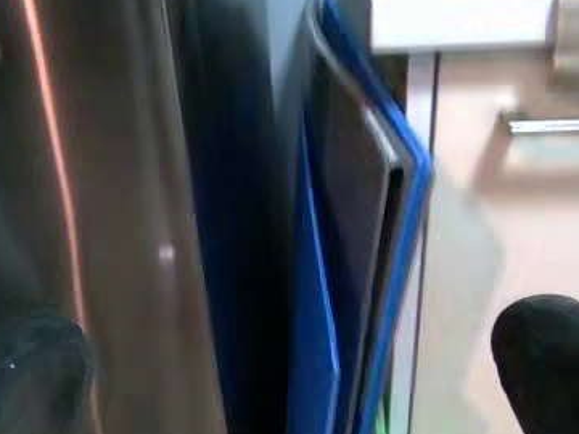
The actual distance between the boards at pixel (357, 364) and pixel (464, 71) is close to 20.0 centimeters.
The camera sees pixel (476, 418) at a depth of 58.0 centimeters.
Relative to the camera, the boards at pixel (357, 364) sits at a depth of 43.4 centimeters.
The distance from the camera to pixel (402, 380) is 56.0 centimeters.
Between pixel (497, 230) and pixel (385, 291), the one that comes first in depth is pixel (385, 291).
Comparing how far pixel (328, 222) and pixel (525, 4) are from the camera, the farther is pixel (328, 222).
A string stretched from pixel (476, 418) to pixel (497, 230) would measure 19.3 centimeters.
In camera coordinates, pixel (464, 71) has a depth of 43.3 centimeters.
